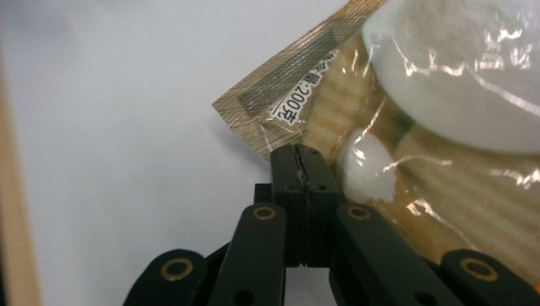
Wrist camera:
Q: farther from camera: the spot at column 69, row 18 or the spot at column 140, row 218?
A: spot at column 69, row 18
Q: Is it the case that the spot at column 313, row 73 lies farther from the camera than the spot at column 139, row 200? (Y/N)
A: N.
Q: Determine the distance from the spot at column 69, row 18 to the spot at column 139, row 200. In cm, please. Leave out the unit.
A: 13.0
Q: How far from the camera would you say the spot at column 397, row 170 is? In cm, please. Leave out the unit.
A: 8.6
